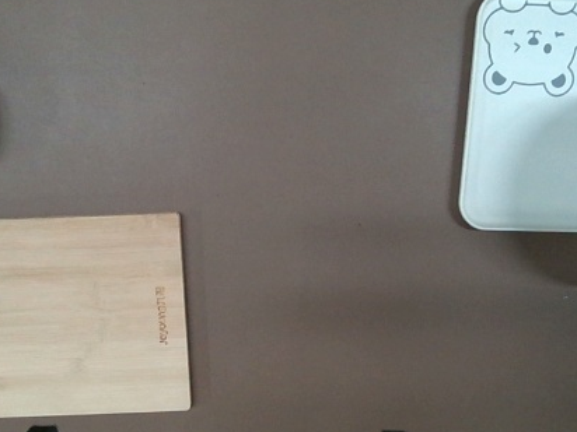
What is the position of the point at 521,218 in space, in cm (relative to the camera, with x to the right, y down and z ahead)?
(27.2, 0.4, 65.2)

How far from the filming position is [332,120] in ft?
2.036

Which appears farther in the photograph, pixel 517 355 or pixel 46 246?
pixel 517 355

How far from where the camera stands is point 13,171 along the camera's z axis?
589 mm

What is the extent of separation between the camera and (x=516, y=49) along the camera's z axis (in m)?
0.631

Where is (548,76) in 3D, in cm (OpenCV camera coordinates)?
(29.0, -15.6, 63.8)

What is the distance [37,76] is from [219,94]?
198 mm

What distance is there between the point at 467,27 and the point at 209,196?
13.39 inches

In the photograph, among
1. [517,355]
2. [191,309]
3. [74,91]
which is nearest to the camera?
[74,91]

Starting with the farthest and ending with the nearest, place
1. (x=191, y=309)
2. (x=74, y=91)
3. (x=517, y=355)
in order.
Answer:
1. (x=517, y=355)
2. (x=191, y=309)
3. (x=74, y=91)

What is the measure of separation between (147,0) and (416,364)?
51.9 cm

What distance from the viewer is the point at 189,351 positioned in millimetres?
632

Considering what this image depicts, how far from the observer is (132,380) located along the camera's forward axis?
2.032 ft

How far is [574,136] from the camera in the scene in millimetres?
649

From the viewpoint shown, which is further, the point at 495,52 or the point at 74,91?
the point at 495,52

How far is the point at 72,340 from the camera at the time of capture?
607mm

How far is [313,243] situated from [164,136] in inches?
8.18

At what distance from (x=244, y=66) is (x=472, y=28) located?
0.255 m

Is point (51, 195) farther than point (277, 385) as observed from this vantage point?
No

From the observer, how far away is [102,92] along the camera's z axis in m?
0.591

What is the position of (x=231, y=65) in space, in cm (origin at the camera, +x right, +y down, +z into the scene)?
(-6.3, -16.4, 60.2)

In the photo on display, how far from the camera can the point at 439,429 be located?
2.222 ft

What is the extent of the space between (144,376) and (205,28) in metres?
0.401
